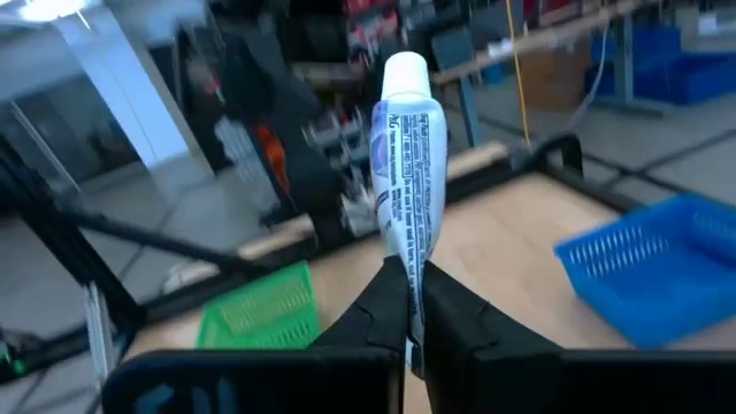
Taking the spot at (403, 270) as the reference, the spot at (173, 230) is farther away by 3.29 meters.
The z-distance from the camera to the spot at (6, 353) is 0.61 meters.
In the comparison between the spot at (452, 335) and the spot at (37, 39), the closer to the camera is the spot at (452, 335).
